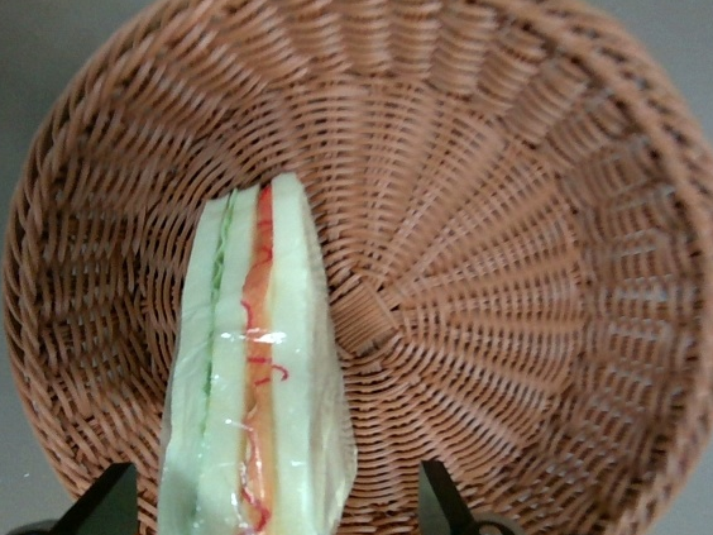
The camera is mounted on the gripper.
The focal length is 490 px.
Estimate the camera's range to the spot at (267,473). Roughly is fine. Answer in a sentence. I'd say 0.14 metres.
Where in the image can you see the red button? I can't tell, because I don't see any red button.
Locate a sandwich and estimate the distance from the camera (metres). (254,386), 0.16 metres
